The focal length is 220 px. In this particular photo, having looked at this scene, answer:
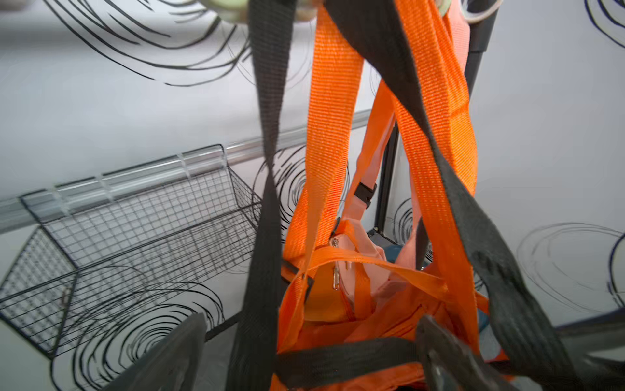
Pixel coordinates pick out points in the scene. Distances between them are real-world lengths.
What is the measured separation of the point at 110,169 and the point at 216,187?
0.530 ft

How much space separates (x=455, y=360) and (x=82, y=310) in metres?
0.603

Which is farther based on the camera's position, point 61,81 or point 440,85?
point 61,81

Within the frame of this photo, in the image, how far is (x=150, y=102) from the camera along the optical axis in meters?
0.344

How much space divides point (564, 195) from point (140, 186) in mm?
792

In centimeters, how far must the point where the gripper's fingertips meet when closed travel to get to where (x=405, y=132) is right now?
10.5

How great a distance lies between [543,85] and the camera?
16.49 inches

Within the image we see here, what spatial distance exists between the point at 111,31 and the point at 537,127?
74.7 centimetres

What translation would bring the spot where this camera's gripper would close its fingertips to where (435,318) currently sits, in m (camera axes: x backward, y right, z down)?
(-0.075, 0.098, 0.038)

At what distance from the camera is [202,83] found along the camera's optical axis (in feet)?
1.225

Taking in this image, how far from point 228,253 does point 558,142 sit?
2.424 feet

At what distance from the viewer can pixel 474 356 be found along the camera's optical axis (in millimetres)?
68

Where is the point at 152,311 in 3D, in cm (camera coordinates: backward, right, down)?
(-48.6, -35.3, 23.7)

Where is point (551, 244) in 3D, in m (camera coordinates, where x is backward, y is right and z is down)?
(-0.476, 0.529, 0.096)

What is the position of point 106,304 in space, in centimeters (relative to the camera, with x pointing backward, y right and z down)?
(-42.8, -40.1, 19.7)

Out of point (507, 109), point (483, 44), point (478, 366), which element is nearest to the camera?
point (478, 366)

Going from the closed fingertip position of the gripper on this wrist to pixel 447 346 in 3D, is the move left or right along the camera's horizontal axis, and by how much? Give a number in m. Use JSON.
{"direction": "right", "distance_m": 0.046}

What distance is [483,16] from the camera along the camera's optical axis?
0.204m

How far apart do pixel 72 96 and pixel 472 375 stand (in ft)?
1.543

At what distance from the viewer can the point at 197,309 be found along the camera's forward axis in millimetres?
551

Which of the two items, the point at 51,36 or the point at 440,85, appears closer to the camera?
the point at 440,85

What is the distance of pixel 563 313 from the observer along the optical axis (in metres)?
0.495

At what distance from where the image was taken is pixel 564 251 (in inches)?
18.20

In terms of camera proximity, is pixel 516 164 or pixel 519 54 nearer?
pixel 519 54

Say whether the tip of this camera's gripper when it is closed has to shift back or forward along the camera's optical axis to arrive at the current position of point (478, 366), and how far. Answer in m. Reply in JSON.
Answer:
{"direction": "back", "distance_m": 0.031}

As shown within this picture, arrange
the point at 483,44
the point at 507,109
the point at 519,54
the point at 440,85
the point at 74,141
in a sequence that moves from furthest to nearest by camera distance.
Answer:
the point at 507,109
the point at 519,54
the point at 74,141
the point at 483,44
the point at 440,85

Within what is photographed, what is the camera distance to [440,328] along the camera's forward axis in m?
0.080
